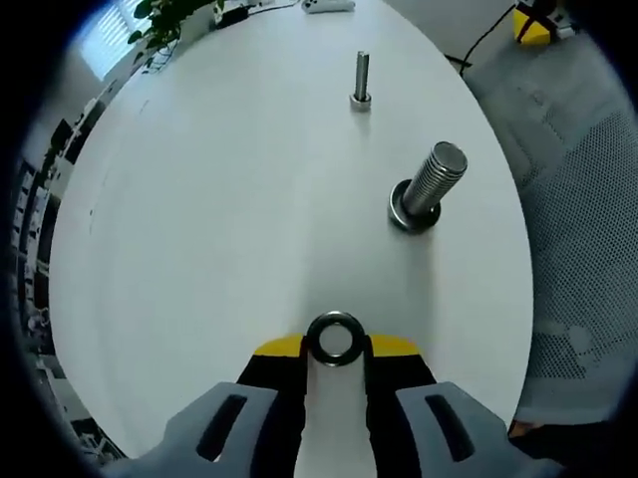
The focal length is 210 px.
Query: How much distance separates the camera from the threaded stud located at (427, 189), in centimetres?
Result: 10 centimetres
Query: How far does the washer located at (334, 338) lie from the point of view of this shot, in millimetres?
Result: 131 millimetres
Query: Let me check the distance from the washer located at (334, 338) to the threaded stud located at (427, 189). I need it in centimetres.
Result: 11 centimetres
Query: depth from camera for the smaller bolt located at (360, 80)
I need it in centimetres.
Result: 14 centimetres
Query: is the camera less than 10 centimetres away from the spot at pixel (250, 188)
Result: no
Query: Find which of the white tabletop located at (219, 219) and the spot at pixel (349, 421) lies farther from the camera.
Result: the white tabletop located at (219, 219)
